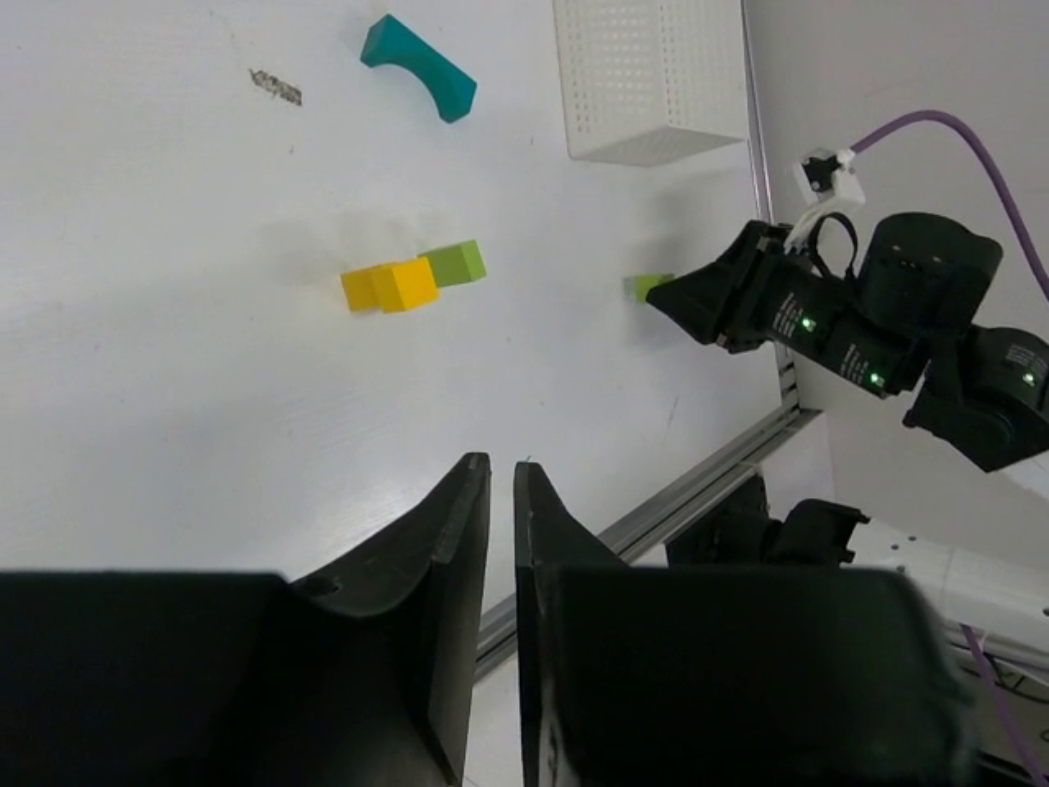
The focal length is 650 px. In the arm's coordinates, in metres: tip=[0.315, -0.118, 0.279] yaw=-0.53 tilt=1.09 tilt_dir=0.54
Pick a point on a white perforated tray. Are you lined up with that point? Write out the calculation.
White perforated tray: pixel (653, 72)
Where the gripper would land, going straight down: (183, 433)
Offset right in the picture ≈ 0.285 m
Offset up in the picture ≈ 0.260 m
Picture right, in the arm's axes = (cos(yaw), sin(yaw)) = (cos(-0.53), sin(-0.53)) = (0.863, -0.506)
Picture up, in the arm's axes = (-sin(yaw), cos(yaw)) = (0.506, 0.863)
Move = offset right × picture right + offset up × picture up = 0.285 × (0.863, -0.506) + 0.260 × (0.506, 0.863) = (0.378, 0.080) m
Target = tip + move = (0.315, -0.118) + (0.378, 0.080) = (0.693, -0.038) m
Distance to move = √(0.378² + 0.080²) = 0.386 m
Lined up (within 0.02 m)? 0.386 ≥ 0.02, so no
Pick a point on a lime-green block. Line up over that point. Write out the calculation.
Lime-green block: pixel (456, 263)
Where the gripper would land, going straight down: (183, 433)
Offset right in the picture ≈ 0.151 m
Offset up in the picture ≈ 0.108 m
Picture right, in the arm's axes = (cos(yaw), sin(yaw)) = (cos(-0.53), sin(-0.53)) = (0.863, -0.506)
Picture up, in the arm's axes = (-sin(yaw), cos(yaw)) = (0.506, 0.863)
Move = offset right × picture right + offset up × picture up = 0.151 × (0.863, -0.506) + 0.108 × (0.506, 0.863) = (0.185, 0.017) m
Target = tip + move = (0.315, -0.118) + (0.185, 0.017) = (0.500, -0.101) m
Distance to move = √(0.185² + 0.017²) = 0.186 m
Lined up before moving (within 0.02 m)? 0.186 ≥ 0.02, so no
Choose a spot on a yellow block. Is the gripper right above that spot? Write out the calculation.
Yellow block: pixel (405, 286)
Where the gripper would land, going straight down: (183, 433)
Offset right in the picture ≈ 0.094 m
Offset up in the picture ≈ 0.082 m
Picture right, in the arm's axes = (cos(yaw), sin(yaw)) = (cos(-0.53), sin(-0.53)) = (0.863, -0.506)
Picture up, in the arm's axes = (-sin(yaw), cos(yaw)) = (0.506, 0.863)
Move = offset right × picture right + offset up × picture up = 0.094 × (0.863, -0.506) + 0.082 × (0.506, 0.863) = (0.123, 0.023) m
Target = tip + move = (0.315, -0.118) + (0.123, 0.023) = (0.438, -0.095) m
Distance to move = √(0.123² + 0.023²) = 0.125 m
Lined up (within 0.02 m)? 0.125 ≥ 0.02, so no
